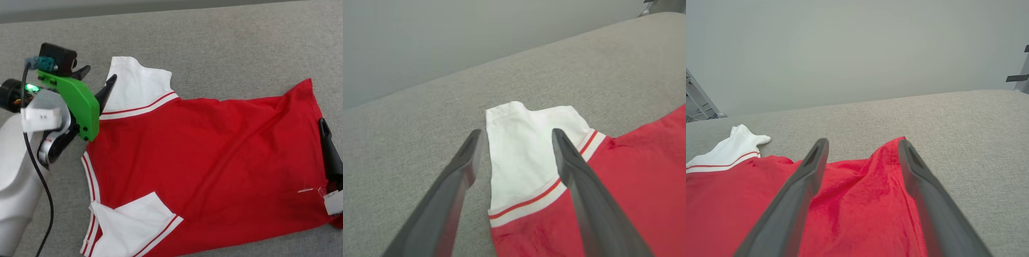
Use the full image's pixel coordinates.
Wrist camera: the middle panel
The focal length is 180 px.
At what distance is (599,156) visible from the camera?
0.203m

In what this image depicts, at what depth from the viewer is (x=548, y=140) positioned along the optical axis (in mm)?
203

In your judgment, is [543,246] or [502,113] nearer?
[543,246]

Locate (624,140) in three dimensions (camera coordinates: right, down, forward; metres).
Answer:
(0.128, 0.013, 0.204)

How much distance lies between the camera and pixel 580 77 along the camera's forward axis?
0.276 metres

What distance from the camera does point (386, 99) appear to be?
256 mm

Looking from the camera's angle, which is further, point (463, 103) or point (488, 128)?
point (463, 103)

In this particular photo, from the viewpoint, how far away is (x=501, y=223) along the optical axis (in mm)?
163

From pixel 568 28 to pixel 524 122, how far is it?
0.485 metres

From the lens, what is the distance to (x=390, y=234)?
0.532 feet

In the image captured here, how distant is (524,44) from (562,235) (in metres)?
0.504

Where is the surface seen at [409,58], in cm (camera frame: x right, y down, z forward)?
(-26.2, -17.6, 41.9)

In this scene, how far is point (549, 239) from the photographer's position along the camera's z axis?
162mm

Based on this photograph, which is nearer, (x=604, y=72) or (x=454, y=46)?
(x=604, y=72)

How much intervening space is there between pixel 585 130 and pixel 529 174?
9.0cm

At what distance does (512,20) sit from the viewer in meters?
0.448

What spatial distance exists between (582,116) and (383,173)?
0.253 m
